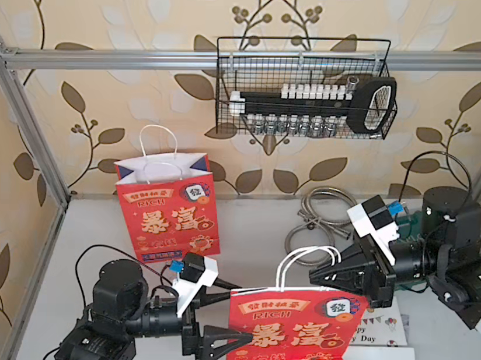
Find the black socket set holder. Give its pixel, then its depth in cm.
(369, 105), 85.2 cm
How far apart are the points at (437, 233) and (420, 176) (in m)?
0.712
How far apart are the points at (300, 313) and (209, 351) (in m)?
0.152
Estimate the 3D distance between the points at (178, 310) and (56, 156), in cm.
76.5
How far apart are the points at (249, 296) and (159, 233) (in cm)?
46.4
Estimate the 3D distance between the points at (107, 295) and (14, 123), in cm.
71.4
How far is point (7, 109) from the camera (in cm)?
100.9
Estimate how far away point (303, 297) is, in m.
0.626
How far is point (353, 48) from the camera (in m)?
0.927
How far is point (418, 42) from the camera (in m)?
0.914
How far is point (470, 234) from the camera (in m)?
0.533
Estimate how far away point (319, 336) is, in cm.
71.5
